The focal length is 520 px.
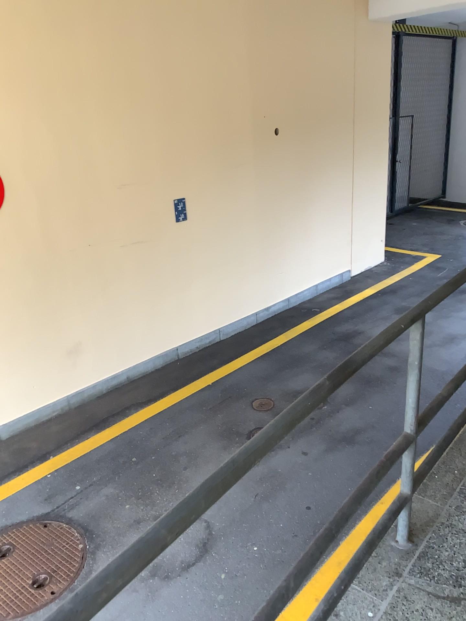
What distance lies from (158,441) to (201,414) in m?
0.50

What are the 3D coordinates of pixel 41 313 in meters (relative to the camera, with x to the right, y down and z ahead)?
(-1.61, 0.08, 4.36)

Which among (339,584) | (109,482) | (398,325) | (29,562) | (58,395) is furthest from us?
(58,395)

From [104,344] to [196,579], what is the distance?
8.26 feet

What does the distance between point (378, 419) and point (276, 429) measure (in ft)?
11.2

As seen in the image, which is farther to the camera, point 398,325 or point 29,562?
point 29,562

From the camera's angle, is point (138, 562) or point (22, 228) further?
point (22, 228)

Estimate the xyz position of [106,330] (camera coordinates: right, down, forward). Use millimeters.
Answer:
(-1179, 247, 4867)

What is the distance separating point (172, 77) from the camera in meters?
4.78

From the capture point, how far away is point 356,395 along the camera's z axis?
4.57 metres

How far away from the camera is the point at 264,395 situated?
4.64 m

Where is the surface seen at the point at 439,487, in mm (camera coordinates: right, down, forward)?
(855, 759, 2131)

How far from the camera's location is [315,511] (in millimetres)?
3297

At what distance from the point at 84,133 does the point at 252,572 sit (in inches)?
138

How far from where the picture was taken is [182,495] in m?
3.49

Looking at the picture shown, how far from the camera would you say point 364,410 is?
14.2 ft

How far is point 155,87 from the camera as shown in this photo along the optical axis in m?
4.68

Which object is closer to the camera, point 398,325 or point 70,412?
point 398,325

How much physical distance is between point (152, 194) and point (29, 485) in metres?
2.72

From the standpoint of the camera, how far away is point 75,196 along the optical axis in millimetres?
4363

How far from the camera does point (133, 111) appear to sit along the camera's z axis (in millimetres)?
4582

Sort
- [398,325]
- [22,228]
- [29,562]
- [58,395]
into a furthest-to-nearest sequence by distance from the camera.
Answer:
[58,395], [22,228], [29,562], [398,325]

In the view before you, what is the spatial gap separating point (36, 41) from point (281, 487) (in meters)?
3.71
